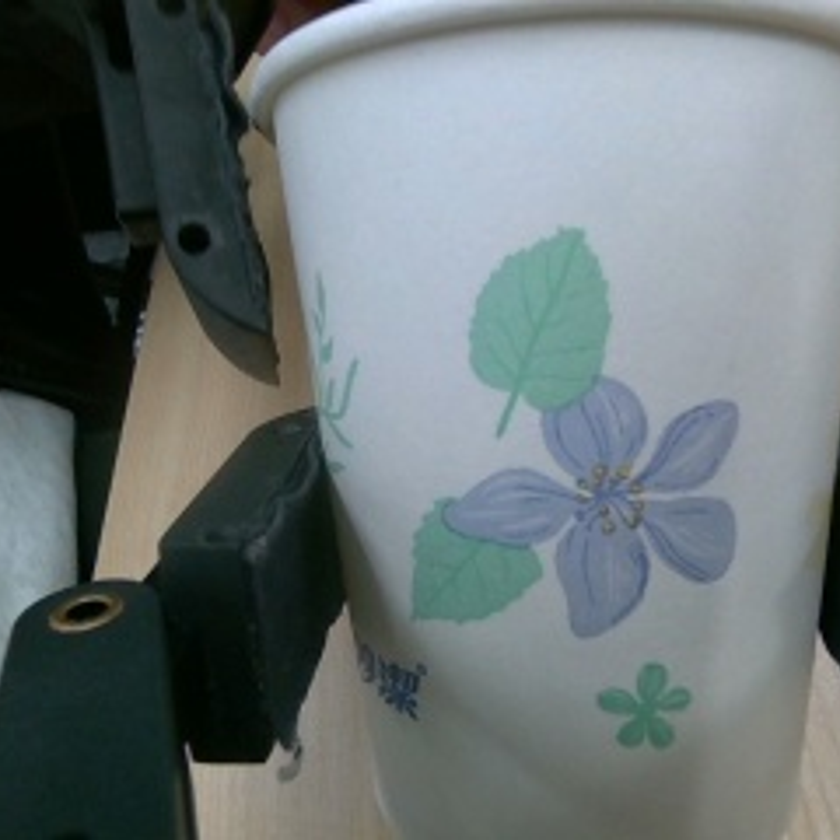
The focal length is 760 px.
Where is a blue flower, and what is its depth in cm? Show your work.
Position in the image: (624, 516)
Edge pixels: (556, 567), (725, 404)
Span in pixels = sqrt((725 - 556)^2 + (567 - 404)^2) = 235 px
Real span ≈ 2.1 cm
Distance from the camera = focal length * real span / span in pixels = 760 * 2.1 / 235 = 6.8 cm
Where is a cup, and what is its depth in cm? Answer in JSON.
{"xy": [572, 166], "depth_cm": 5.9}
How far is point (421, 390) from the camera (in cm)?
6.8
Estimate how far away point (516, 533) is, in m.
0.068
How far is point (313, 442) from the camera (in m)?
0.086
